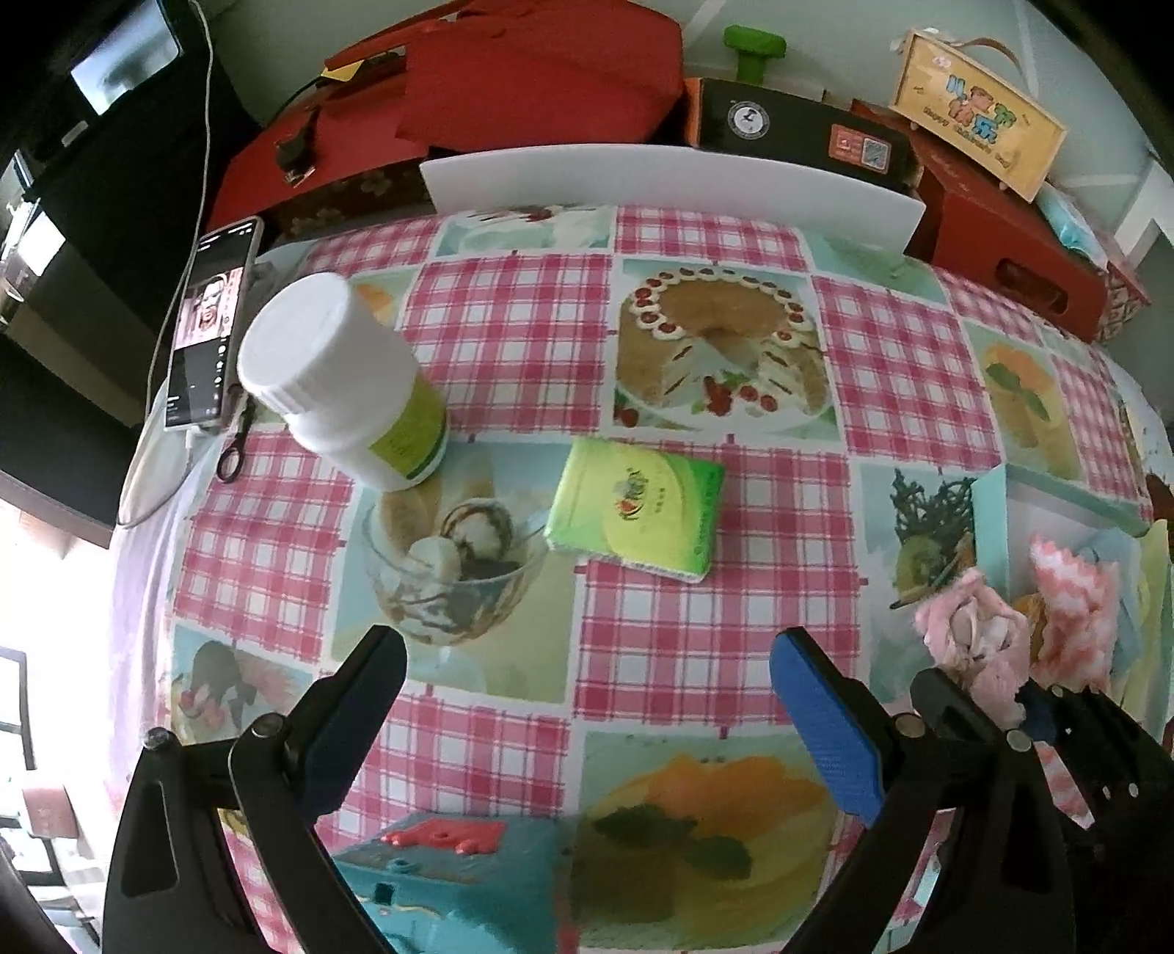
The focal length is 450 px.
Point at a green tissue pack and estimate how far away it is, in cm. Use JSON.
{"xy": [637, 518], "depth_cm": 17.0}
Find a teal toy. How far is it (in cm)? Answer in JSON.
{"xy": [456, 881], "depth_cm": 8.4}
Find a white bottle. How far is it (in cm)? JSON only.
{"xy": [345, 382], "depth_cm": 13.0}
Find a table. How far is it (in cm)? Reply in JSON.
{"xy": [507, 346], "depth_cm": 22.9}
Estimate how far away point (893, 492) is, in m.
0.186
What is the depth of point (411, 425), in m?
0.169
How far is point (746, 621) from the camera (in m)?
0.174
